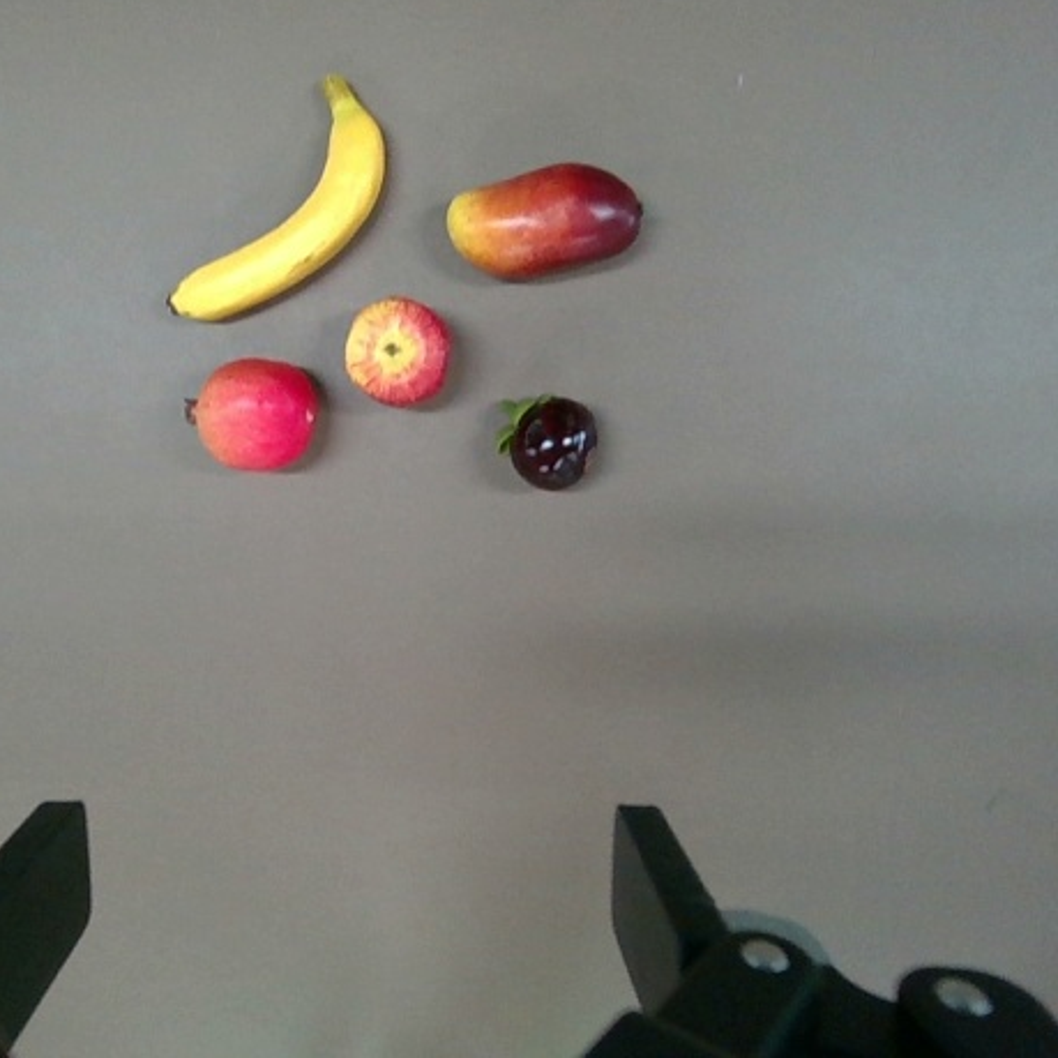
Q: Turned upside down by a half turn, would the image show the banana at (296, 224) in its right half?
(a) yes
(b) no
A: (a)
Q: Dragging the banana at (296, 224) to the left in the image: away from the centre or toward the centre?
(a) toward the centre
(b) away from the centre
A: (b)
